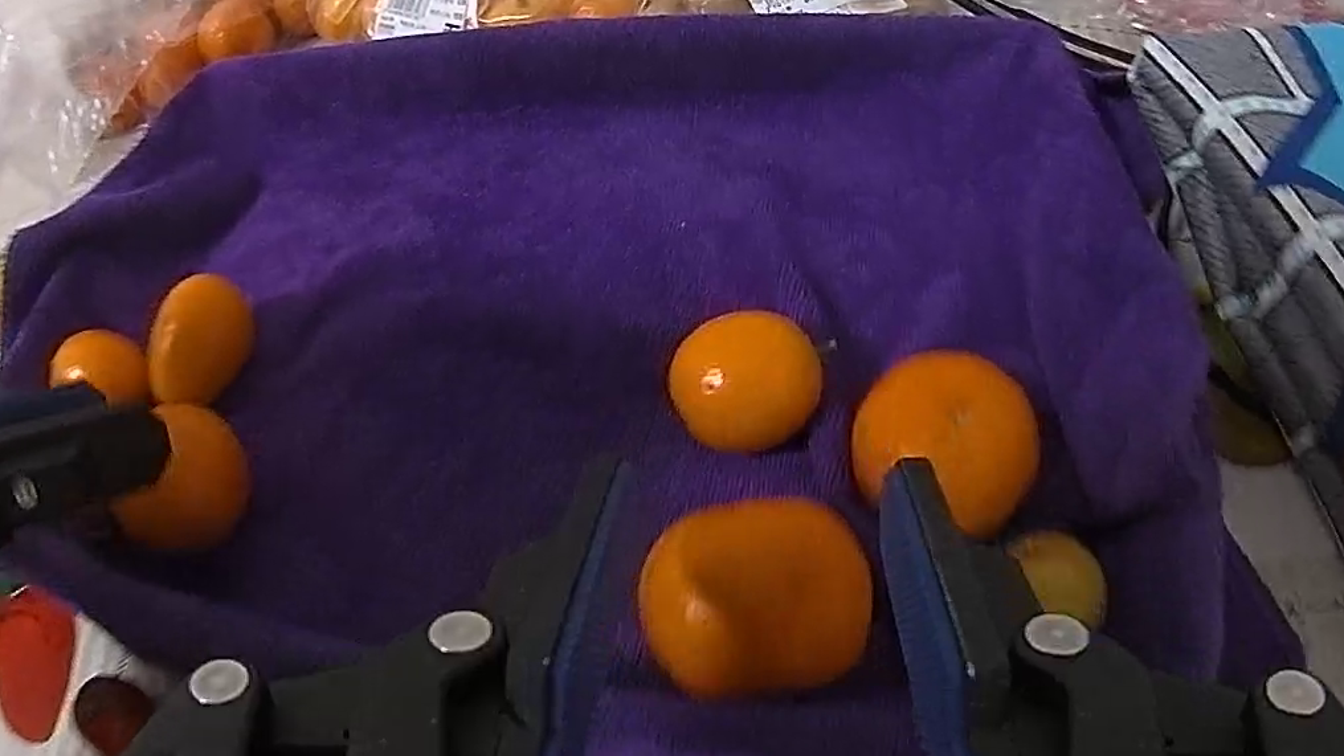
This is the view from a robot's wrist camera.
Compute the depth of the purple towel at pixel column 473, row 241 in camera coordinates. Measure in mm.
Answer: 240 mm.
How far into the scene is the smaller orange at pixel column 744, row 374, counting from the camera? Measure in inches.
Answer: 6.9 in.
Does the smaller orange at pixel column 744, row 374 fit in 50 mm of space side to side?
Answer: Yep.
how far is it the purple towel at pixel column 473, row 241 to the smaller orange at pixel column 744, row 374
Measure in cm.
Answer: 11.1 cm.
